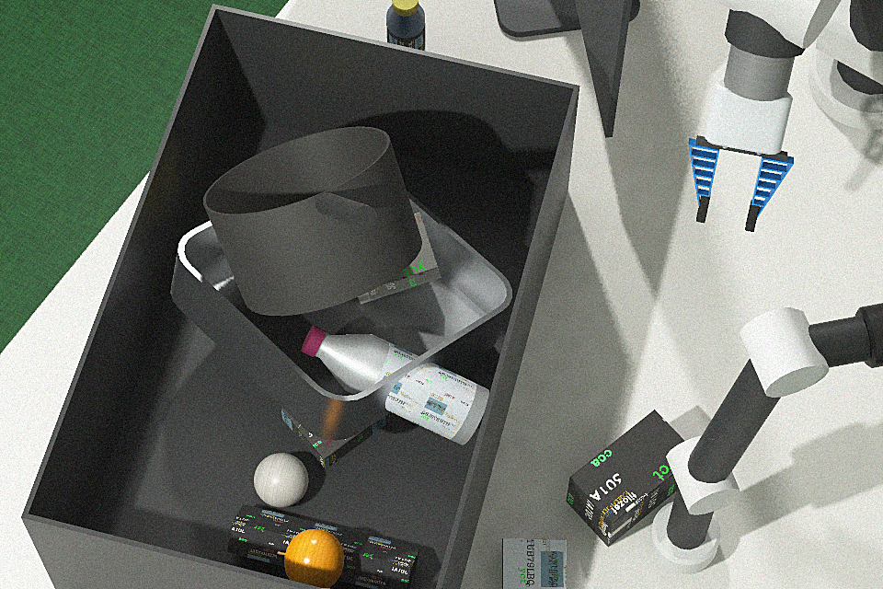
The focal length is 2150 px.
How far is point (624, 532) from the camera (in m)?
2.243
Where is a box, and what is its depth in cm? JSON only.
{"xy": [359, 548], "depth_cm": 218.7}
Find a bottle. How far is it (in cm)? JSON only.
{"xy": [406, 24], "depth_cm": 242.8}
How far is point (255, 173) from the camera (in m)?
2.261
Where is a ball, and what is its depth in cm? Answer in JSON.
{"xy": [280, 479], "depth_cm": 221.4}
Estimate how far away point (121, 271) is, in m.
2.153
